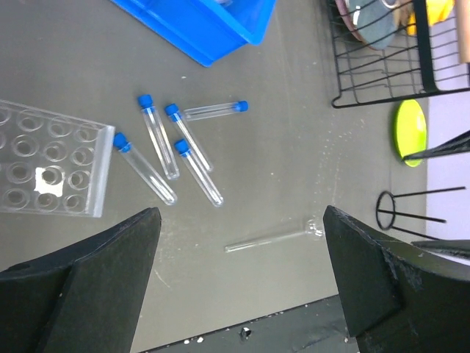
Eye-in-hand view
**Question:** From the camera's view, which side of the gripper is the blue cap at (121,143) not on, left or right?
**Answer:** right

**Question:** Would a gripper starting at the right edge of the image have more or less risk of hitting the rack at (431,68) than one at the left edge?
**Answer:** more

